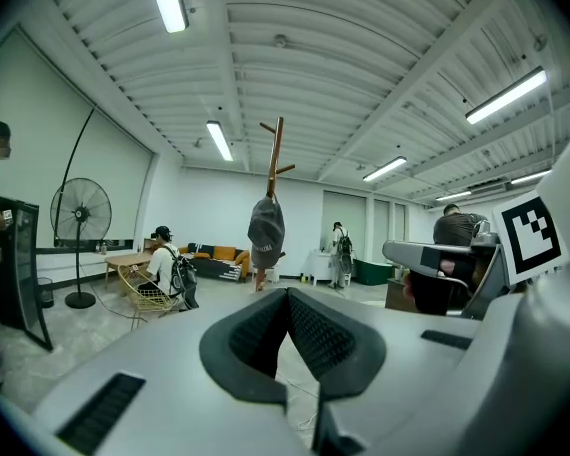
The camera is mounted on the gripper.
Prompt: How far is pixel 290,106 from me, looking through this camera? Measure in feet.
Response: 7.3 feet

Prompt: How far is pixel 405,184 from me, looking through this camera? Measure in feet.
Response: 14.8 feet

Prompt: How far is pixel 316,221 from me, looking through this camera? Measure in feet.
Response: 16.8 feet

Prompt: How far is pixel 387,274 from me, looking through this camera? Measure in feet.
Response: 15.5 feet

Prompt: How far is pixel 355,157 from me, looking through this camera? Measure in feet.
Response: 11.8 feet

